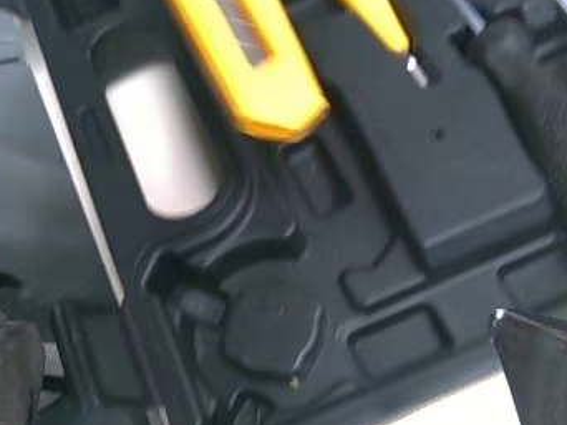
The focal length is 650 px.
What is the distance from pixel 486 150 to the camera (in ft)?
0.667

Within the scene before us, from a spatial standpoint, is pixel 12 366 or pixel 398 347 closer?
pixel 12 366

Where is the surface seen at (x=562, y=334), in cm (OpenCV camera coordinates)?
(3.5, 1.5, 8.4)

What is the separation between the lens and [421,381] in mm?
164

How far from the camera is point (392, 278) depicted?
0.194m

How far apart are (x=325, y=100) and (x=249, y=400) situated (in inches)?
4.02

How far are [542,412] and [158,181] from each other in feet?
0.542

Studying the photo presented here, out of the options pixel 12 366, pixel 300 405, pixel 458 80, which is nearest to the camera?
pixel 12 366

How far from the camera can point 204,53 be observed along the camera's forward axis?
0.596ft

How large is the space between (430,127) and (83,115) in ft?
0.372

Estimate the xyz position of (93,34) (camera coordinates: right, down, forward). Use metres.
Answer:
(-0.069, -0.064, 0.235)

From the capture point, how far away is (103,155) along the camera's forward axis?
21.1 centimetres

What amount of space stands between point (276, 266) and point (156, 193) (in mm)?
55

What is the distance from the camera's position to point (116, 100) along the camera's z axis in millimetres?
246

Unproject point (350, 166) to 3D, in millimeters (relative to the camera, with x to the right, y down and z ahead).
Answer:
(21, -14, 214)

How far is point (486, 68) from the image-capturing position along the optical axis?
0.215 metres

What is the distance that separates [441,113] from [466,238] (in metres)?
0.042

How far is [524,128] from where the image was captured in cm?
20.4

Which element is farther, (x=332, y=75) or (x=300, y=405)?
(x=332, y=75)

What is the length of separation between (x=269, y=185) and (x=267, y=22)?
50 mm

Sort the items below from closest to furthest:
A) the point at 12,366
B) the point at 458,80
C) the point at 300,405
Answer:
1. the point at 12,366
2. the point at 300,405
3. the point at 458,80

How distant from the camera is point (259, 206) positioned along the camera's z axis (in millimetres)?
203

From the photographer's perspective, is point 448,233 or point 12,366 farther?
point 448,233
